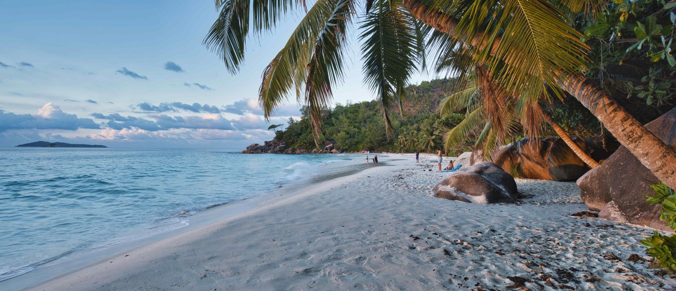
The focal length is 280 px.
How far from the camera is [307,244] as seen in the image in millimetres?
3807

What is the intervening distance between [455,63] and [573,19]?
5.74 feet

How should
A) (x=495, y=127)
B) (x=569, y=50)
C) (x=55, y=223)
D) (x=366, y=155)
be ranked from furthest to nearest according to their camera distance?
(x=366, y=155) → (x=55, y=223) → (x=495, y=127) → (x=569, y=50)

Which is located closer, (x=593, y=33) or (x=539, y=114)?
(x=593, y=33)

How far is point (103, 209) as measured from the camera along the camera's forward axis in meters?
9.04

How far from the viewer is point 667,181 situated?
2.29 meters

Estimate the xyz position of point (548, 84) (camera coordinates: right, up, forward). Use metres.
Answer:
(1.86, 0.54, 2.46)

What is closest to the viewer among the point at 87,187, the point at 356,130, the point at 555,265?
the point at 555,265

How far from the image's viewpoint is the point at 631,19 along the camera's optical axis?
3691 mm

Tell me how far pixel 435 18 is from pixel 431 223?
312cm

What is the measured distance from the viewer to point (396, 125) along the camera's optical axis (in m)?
55.5

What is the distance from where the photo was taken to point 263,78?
5.14 meters

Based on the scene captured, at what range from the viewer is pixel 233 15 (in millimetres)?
5047

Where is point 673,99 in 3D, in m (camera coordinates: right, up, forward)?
(7.15, 0.98, 5.92)

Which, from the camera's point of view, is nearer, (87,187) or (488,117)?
(488,117)

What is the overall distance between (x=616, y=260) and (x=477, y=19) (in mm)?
2887

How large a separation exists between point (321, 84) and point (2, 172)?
98.1 ft

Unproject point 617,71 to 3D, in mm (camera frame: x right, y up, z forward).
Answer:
(5679, 1512, 5656)

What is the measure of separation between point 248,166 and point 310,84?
89.2 ft

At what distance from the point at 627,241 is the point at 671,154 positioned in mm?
1824

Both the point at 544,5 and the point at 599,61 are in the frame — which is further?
the point at 599,61

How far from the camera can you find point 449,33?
367cm

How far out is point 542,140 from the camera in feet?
33.6
